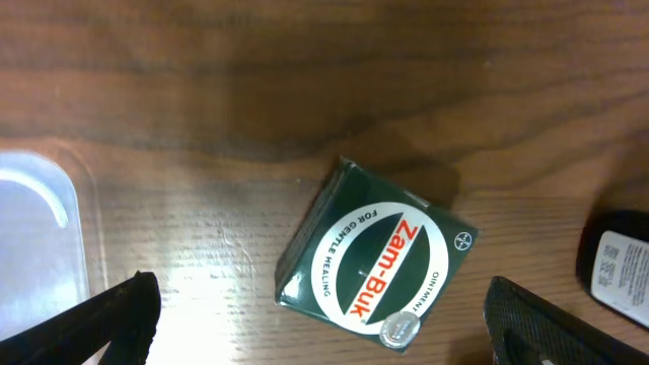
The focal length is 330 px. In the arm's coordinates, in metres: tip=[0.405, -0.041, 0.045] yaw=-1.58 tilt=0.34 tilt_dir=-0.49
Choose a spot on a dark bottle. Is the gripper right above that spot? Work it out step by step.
Dark bottle: at (616, 266)
Spot straight below the gripper: (308, 263)
Gap right in the image ≈ 0.145 m
Gap up in the image ≈ -0.012 m
Image right, in the arm's axes = (cos(yaw), sin(yaw)) = (cos(-1.58), sin(-1.58)) = (-0.009, -1.000)
Image up, in the arm's axes = (-sin(yaw), cos(yaw)) = (1.000, -0.009)
Move = gap right × image right + gap up × image up = 0.145 × (-0.009, -1.000) + (-0.012) × (1.000, -0.009) = (-0.013, -0.145) m
Goal = tip + move = (0.405, -0.041) + (-0.013, -0.145) = (0.392, -0.186) m
Length of the move = √((-0.013)² + (-0.145)²) = 0.146 m
Lined up (within 0.02 m)? 0.146 ≥ 0.02, so no
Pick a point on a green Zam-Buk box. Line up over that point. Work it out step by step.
Green Zam-Buk box: at (375, 248)
Spot straight below the gripper: (308, 263)
Gap right in the image ≈ 0.025 m
Gap up in the image ≈ 0.005 m
Image right, in the arm's axes = (cos(yaw), sin(yaw)) = (cos(-1.58), sin(-1.58)) = (-0.009, -1.000)
Image up, in the arm's axes = (-sin(yaw), cos(yaw)) = (1.000, -0.009)
Move = gap right × image right + gap up × image up = 0.025 × (-0.009, -1.000) + 0.005 × (1.000, -0.009) = (0.005, -0.025) m
Goal = tip + move = (0.405, -0.041) + (0.005, -0.025) = (0.410, -0.066) m
Length of the move = √(0.005² + (-0.025)²) = 0.025 m
Lined up already (within 0.02 m)? 0.025 ≥ 0.02, so no
